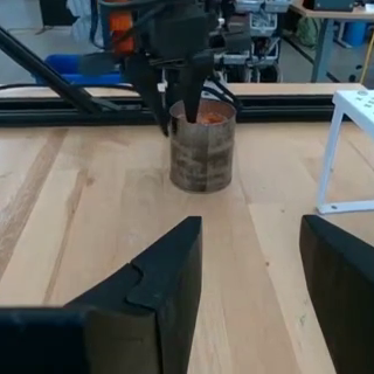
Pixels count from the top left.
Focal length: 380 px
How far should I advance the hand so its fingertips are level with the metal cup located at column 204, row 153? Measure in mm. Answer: Approx. 300 millimetres
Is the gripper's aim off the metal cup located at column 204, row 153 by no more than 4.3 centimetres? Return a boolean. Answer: False
